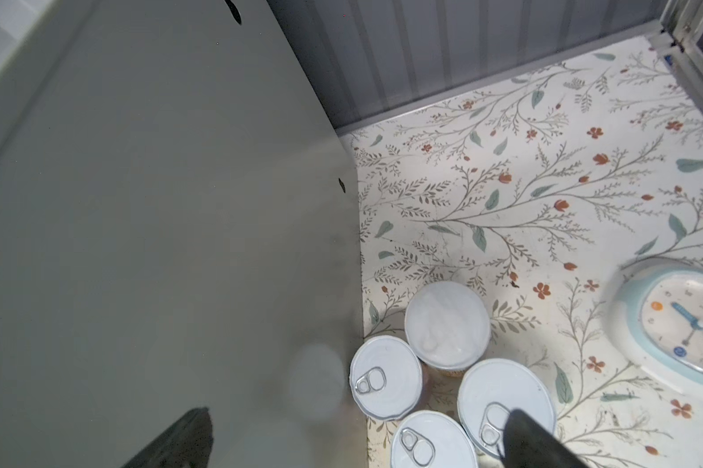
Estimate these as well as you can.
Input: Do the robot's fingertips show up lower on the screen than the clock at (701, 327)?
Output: Yes.
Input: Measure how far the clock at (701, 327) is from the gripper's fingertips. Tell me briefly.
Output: Straight-line range from the fingertips to the clock at (701, 327): 32.2cm.
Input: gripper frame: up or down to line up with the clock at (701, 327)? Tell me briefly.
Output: Move down.
